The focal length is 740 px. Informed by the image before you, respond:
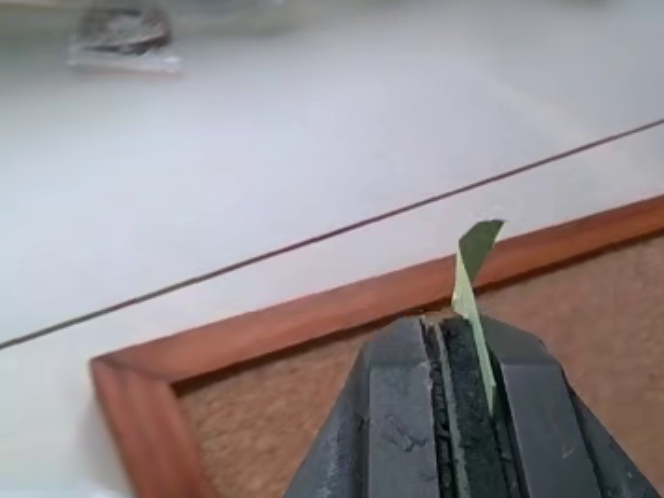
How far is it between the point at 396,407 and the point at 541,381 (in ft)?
0.051

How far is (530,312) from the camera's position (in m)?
0.267

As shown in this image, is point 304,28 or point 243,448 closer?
point 243,448

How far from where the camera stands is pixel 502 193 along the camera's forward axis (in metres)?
0.314

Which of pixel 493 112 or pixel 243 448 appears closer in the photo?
pixel 243 448

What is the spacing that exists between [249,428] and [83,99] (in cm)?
17.1

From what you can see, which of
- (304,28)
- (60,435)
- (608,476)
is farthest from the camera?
(304,28)

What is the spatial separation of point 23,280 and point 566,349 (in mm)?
185

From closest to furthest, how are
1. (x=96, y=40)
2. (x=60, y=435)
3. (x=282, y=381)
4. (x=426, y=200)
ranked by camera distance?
(x=60, y=435)
(x=282, y=381)
(x=426, y=200)
(x=96, y=40)

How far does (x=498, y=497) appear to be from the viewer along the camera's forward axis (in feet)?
0.210

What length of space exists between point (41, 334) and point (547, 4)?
36.4 cm

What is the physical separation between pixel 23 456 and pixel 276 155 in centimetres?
15.6

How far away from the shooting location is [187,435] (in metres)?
0.207

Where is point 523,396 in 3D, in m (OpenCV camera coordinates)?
(0.019, 0.015, 0.072)

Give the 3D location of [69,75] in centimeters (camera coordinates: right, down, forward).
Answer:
(-11.2, -7.4, 32.4)

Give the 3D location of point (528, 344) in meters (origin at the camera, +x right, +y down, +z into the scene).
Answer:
(0.022, 0.011, 0.081)

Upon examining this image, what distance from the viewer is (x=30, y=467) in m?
0.197

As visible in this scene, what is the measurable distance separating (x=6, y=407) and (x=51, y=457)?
0.070 ft

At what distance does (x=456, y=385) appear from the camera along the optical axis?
7.8 centimetres

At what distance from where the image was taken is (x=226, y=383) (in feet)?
0.736

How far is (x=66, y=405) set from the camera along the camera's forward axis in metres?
0.212

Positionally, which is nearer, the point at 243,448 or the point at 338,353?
the point at 243,448

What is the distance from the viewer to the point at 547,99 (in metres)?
0.376
